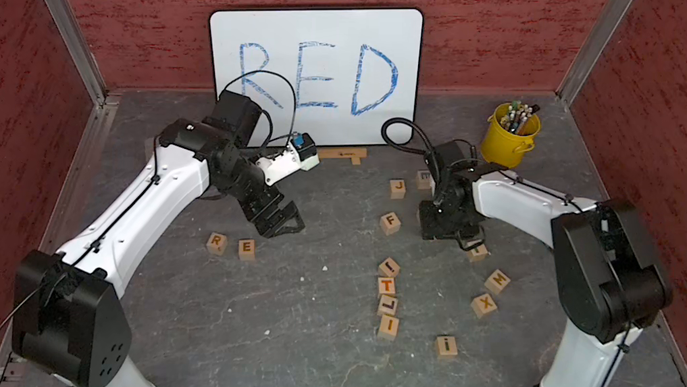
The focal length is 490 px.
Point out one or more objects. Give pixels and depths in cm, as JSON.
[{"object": "wooden block letter R", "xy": [216, 243], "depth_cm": 94.1}, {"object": "wooden block letter F", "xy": [391, 224], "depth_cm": 96.7}, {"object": "wooden block letter X", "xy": [481, 306], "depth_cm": 87.0}, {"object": "wooden block small i", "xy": [446, 346], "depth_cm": 82.3}, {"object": "yellow pencil cup", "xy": [512, 129], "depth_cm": 99.6}, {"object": "wooden block lower I", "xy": [390, 324], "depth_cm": 84.4}]
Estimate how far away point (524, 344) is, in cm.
85.8
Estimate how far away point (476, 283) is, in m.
0.924
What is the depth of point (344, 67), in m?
0.989
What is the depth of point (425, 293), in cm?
91.1
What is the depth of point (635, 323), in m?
0.536
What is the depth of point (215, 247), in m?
0.936
